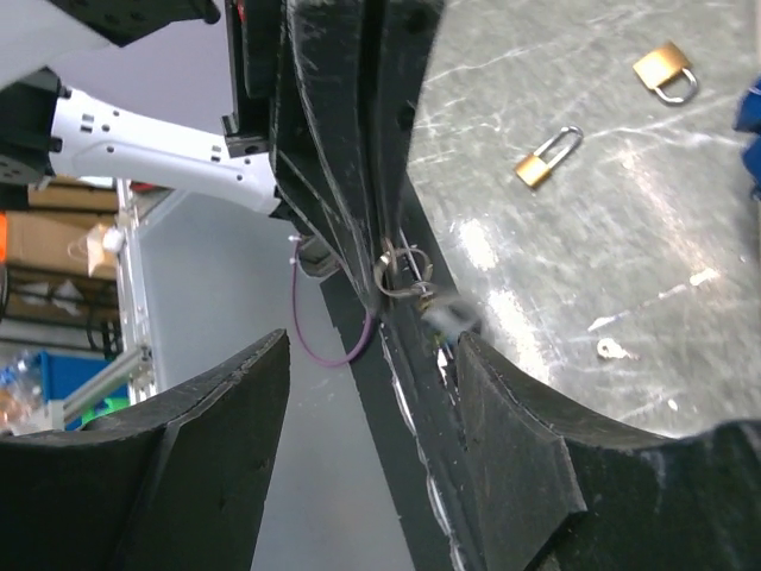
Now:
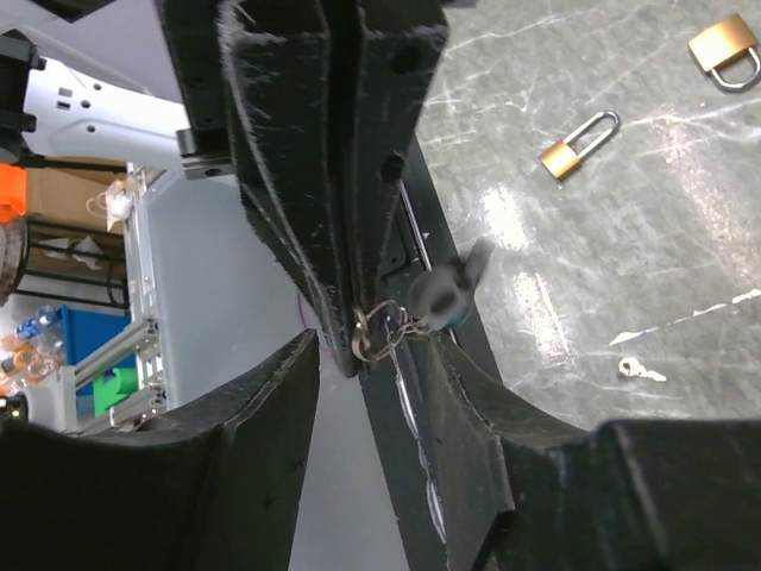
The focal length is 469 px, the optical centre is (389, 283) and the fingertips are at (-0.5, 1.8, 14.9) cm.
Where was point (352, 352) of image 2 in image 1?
[377, 286]
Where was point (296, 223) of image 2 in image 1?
[334, 163]
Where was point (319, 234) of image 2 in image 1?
[351, 174]
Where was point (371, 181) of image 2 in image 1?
[391, 127]
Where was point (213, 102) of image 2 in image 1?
[265, 72]
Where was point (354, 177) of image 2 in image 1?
[378, 123]
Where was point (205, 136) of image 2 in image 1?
[249, 113]
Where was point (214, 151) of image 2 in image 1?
[253, 131]
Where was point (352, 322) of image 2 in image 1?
[378, 254]
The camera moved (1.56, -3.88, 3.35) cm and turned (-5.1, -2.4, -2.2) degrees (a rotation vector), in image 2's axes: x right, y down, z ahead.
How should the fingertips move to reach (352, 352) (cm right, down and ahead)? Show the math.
Match in image 1: (377, 286)
Lens distortion: small
Without the rotation = (377, 286) rotated by (5.1, 2.4, 2.2) degrees = (397, 244)
Parallax in y = 244 − 352 = -108 px
Pixels from centre = 244 − 283 = -39 px
Depth = (focal length × move down − pixels from centre × move ahead) / parallax = (469 × (-3.88) − (-39) × 3.35) / (-108) = (-1819.72 − (-130.65)) / (-108) = -1689.07 / (-108) = 15.6 cm
Right of the camera = (x − centre x) × depth / focal length = (352 − 389) × 15.6 / 469 = -1.2 cm
Down from the camera = (y − centre y) × depth / focal length = (352 − 283) × 15.6 / 469 = 2.3 cm
Offset = (right, down, depth) − fingertips = (-1.2, 2.3, 15.6) − (-0.5, 1.8, 14.9) = (-0.7, 0.5, 0.7) cm
Between the fingers? yes
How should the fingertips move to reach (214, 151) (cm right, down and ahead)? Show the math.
Match in image 1: (253, 131)
Lens distortion: small
Without the rotation = (253, 131) rotated by (5.1, 2.4, 2.2) degrees = (277, 80)
Parallax in y = 80 − 151 = -71 px
Pixels from centre = 80 − 283 = -203 px
Depth = (focal length × move down − pixels from centre × move ahead) / parallax = (469 × (-3.88) − (-203) × 3.35) / (-71) = (-1819.72 − (-680.05)) / (-71) = -1139.67 / (-71) = 16.1 cm
Right of the camera = (x − centre x) × depth / focal length = (214 − 389) × 16.1 / 469 = -6.0 cm
Down from the camera = (y − centre y) × depth / focal length = (151 − 283) × 16.1 / 469 = -4.5 cm
Offset = (right, down, depth) − fingertips = (-6.0, -4.5, 16.1) − (-0.5, 1.8, 14.9) = (-5.5, -6.3, 1.2) cm
Between the fingers? no
